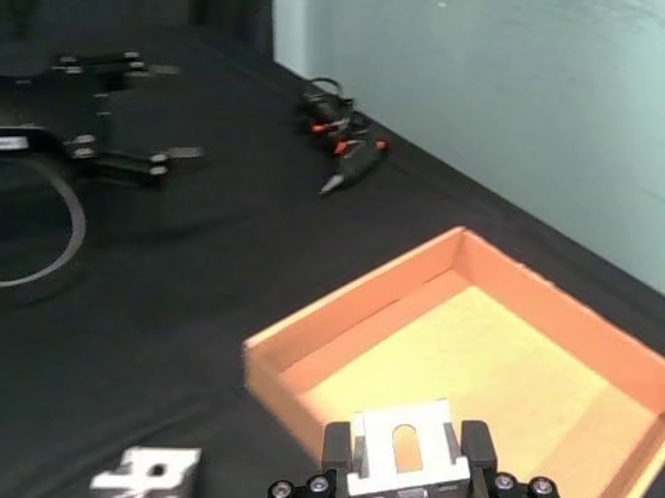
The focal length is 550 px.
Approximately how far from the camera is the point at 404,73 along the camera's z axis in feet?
3.11

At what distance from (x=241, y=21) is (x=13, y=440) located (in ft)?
2.83

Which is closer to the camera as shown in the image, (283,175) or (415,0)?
(283,175)

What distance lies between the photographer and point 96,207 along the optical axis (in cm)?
45.8

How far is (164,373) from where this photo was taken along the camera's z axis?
1.114 feet

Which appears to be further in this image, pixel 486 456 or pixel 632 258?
pixel 632 258

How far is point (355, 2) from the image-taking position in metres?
0.98

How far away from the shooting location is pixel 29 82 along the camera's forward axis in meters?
0.34

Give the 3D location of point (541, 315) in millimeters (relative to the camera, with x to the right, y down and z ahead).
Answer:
(154, 49, 393)

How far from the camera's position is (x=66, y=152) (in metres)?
0.33

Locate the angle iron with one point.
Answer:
[405, 461]

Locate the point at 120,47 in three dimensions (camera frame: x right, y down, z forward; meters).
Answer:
(-0.272, -0.258, 0.722)

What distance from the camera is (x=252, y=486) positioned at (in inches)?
11.38

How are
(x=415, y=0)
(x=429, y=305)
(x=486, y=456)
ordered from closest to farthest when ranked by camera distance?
(x=486, y=456) < (x=429, y=305) < (x=415, y=0)

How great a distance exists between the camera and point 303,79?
70.6 cm

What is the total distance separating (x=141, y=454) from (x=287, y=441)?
7.7cm

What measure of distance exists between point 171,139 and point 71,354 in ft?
0.90

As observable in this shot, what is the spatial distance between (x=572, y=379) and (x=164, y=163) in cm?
30.6
